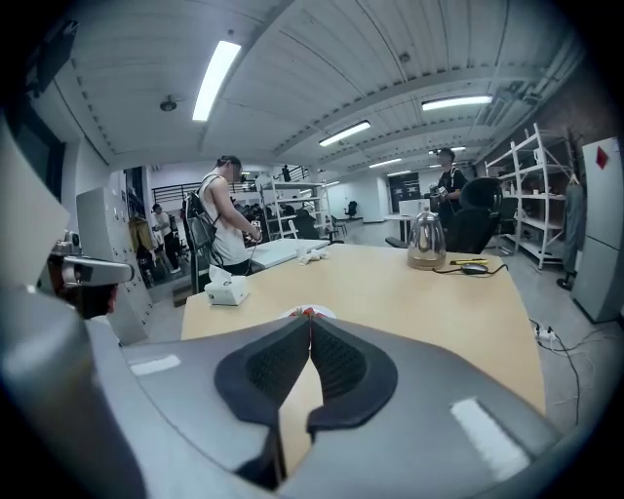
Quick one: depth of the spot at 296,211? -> ~2.34 metres
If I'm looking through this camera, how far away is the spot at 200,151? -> ~2.30 metres
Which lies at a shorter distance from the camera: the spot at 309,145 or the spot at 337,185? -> the spot at 309,145
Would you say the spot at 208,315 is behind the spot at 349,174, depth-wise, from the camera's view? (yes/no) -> no
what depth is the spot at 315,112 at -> ~2.14 metres
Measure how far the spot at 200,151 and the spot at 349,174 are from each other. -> ~4.51 metres
